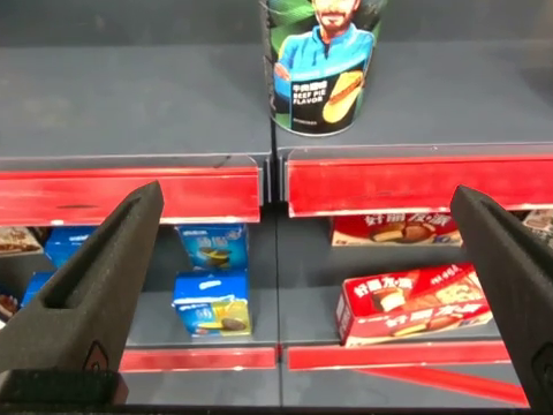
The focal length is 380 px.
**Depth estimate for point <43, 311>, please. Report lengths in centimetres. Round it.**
7 centimetres

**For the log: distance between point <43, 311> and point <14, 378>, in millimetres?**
15 millimetres

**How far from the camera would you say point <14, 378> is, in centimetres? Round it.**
6 centimetres

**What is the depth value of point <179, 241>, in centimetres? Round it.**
68 centimetres

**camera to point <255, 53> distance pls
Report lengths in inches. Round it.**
13 inches

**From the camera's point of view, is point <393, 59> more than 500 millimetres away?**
no

